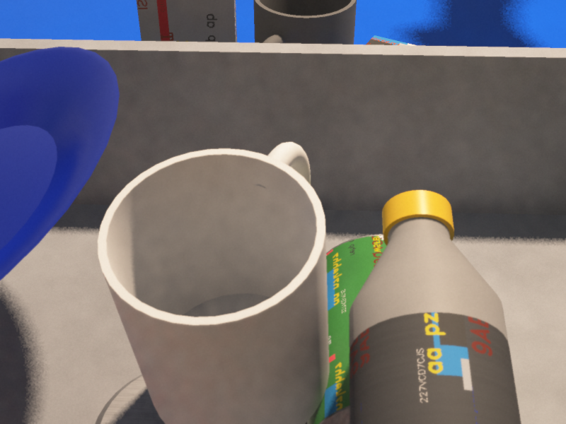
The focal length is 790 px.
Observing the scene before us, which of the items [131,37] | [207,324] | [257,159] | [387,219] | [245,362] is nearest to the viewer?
[207,324]

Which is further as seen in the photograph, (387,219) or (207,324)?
(387,219)

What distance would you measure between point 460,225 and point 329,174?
0.304 ft

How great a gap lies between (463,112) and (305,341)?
24.0cm

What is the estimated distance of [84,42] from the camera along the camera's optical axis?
0.467m

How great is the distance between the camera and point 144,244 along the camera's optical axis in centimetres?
31.7

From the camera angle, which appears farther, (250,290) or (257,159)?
(250,290)

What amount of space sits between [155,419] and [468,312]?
0.159m

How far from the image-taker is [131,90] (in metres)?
0.477

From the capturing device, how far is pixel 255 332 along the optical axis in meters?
0.263

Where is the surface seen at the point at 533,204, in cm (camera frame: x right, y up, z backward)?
(16.6, 0.5, -52.2)

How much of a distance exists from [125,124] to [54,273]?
0.101 meters

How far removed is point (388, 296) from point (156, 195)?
97mm

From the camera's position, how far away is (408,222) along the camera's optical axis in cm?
32.8

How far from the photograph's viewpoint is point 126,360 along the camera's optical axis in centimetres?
43.2

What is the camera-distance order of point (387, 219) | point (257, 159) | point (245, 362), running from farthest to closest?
point (387, 219)
point (257, 159)
point (245, 362)

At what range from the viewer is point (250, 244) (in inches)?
13.58

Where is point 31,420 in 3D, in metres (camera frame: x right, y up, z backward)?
(-0.128, -0.106, -0.402)

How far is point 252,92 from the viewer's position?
47.5 centimetres

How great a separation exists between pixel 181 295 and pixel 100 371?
98 mm

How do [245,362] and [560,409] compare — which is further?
[560,409]

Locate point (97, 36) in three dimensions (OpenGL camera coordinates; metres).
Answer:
(-0.172, 0.162, -0.731)

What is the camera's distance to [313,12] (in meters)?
0.603
